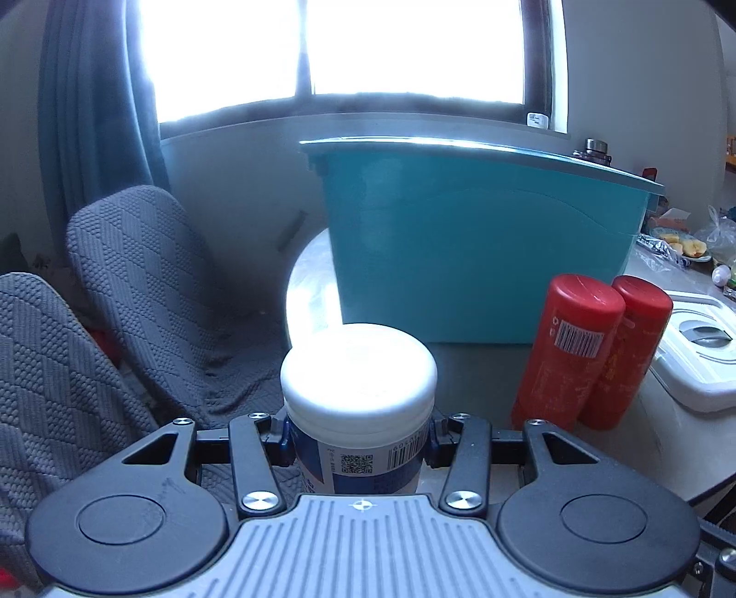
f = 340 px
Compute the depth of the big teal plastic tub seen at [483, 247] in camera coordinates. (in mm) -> 247 mm
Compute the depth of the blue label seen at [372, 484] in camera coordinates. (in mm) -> 96 mm
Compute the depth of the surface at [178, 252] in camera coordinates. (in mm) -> 716 mm
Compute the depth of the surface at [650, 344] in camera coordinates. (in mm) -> 168 mm
